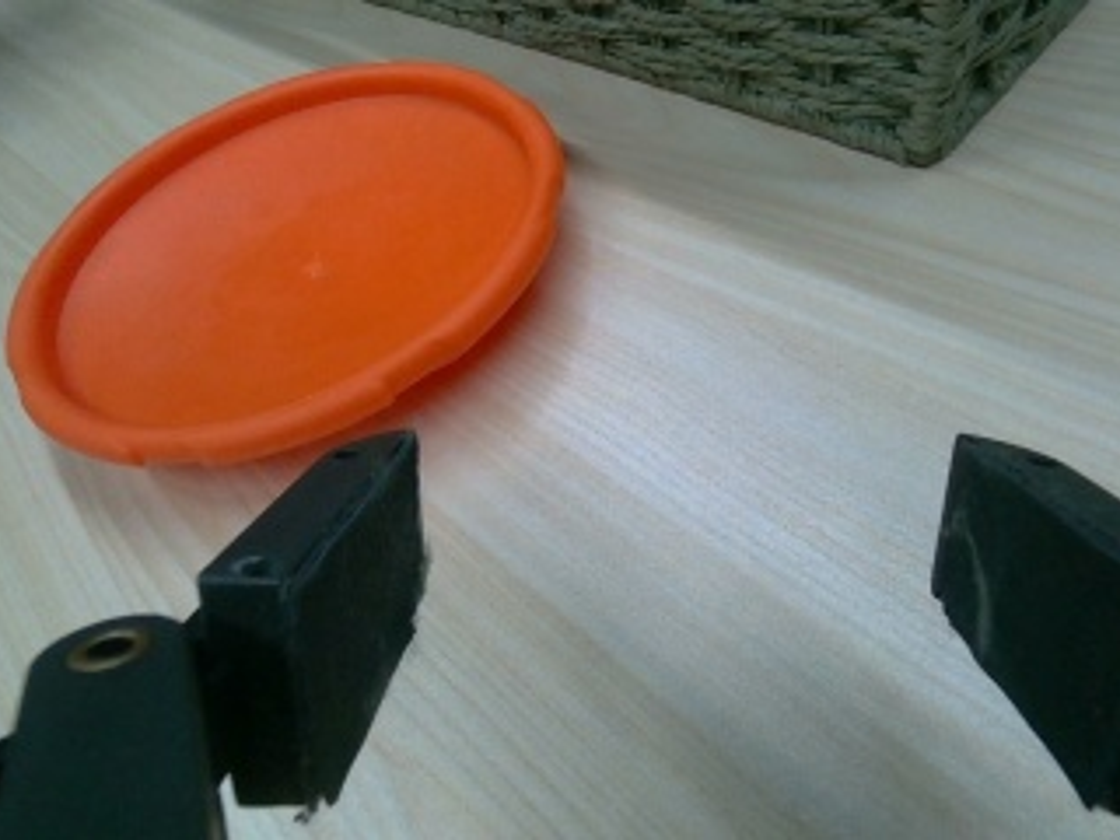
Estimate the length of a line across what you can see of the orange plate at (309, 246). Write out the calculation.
True size ~ 14.7 cm
Opposite edges: (21, 397), (550, 133)
Size in pixels = sqrt((550 - 21)**2 + (397 - 133)**2) = 591 px
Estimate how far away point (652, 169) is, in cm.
21.4
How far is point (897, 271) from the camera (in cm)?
17.4
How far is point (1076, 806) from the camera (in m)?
0.110
